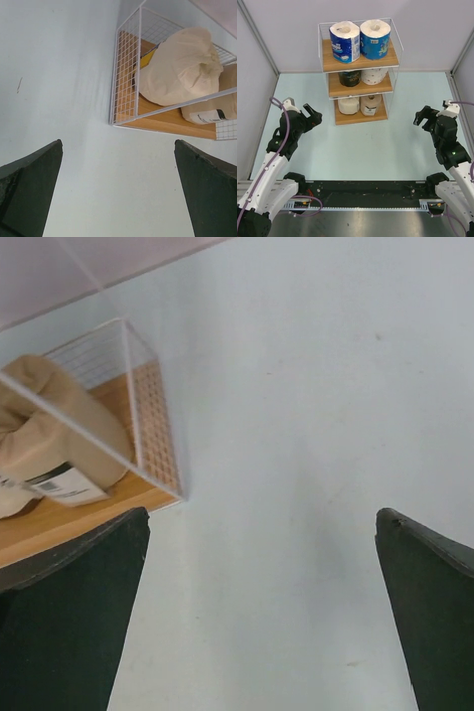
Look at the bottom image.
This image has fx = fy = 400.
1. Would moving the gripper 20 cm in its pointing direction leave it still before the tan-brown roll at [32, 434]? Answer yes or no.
no
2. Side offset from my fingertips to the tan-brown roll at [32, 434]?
18.3 cm left
